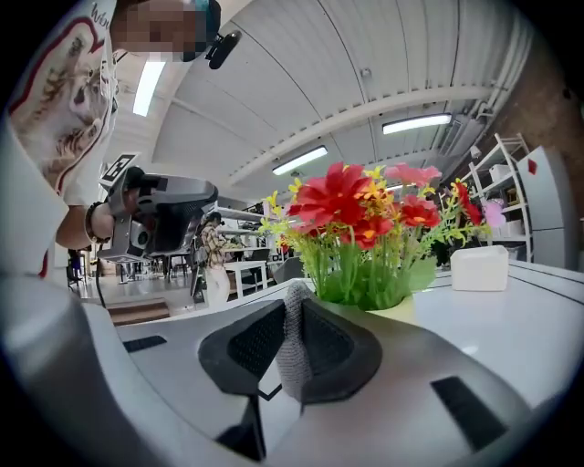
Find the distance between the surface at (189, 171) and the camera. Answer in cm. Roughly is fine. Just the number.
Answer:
274
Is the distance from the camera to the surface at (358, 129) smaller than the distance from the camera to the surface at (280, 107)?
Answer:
nope
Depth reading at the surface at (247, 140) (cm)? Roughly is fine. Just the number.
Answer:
228
